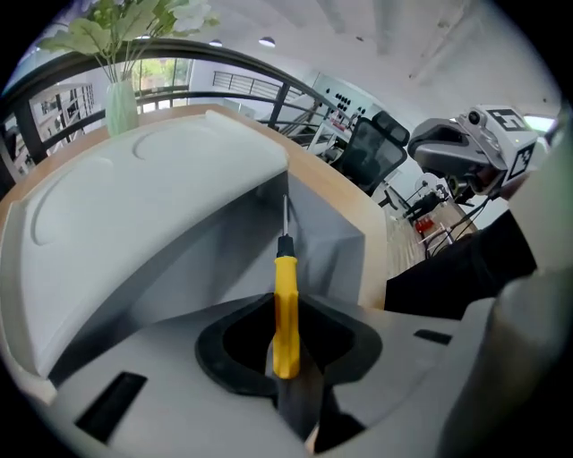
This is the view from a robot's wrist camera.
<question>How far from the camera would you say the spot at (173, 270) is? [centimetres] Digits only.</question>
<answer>9.0</answer>
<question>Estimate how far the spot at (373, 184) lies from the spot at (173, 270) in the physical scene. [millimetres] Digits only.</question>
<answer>1343</answer>
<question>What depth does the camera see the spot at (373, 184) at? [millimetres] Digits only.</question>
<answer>1033</answer>
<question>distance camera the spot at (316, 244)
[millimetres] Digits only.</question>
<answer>168</answer>
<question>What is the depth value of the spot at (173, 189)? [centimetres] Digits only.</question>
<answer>6.7</answer>
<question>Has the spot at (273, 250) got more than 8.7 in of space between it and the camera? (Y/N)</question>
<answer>N</answer>
